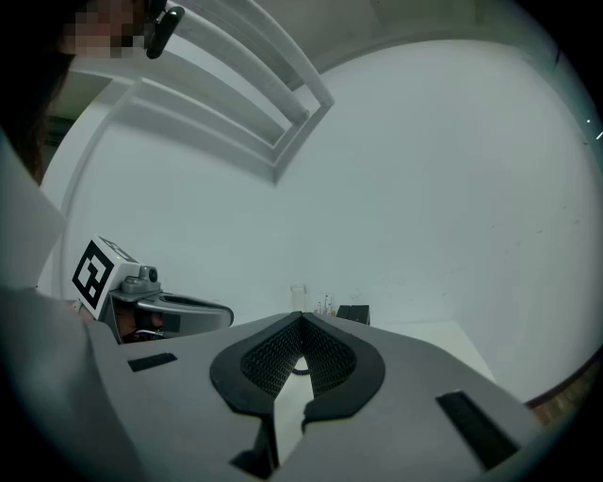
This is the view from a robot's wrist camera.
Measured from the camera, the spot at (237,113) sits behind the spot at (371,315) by 0.192 metres.
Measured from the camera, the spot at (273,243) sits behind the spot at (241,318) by 0.252 metres.
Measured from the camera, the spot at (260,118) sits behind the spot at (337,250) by 0.162 metres.
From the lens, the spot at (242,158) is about 0.747 metres away.
